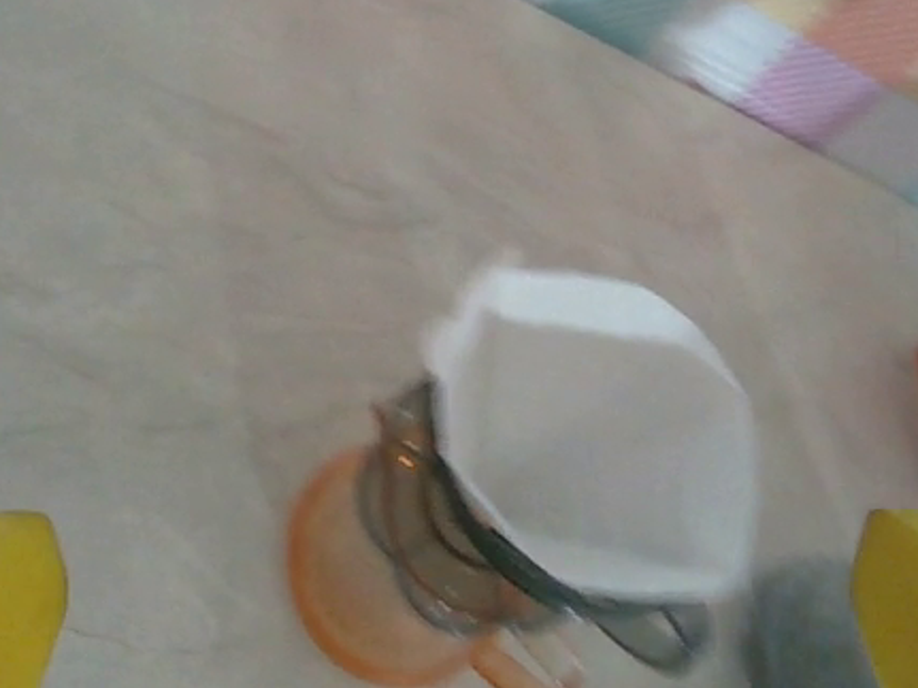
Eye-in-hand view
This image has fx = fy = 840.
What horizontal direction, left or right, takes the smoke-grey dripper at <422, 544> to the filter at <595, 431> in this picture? right
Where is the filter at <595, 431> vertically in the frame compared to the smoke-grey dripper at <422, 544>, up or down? up
